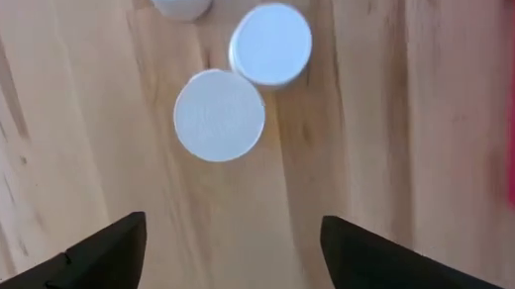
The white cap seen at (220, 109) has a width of 44 mm.
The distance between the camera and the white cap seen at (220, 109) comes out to 157 mm.
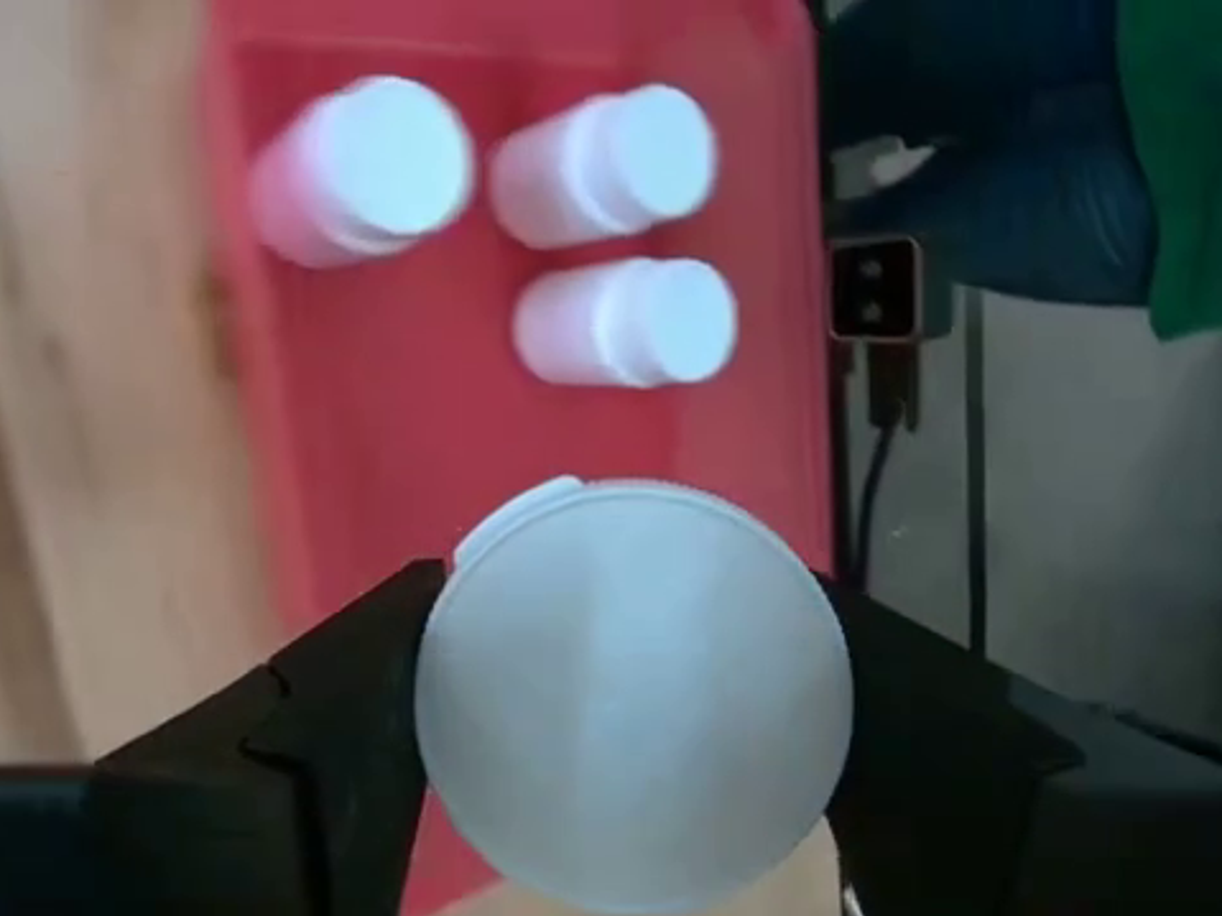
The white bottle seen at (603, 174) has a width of 39 mm.
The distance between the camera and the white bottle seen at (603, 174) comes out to 233 mm.
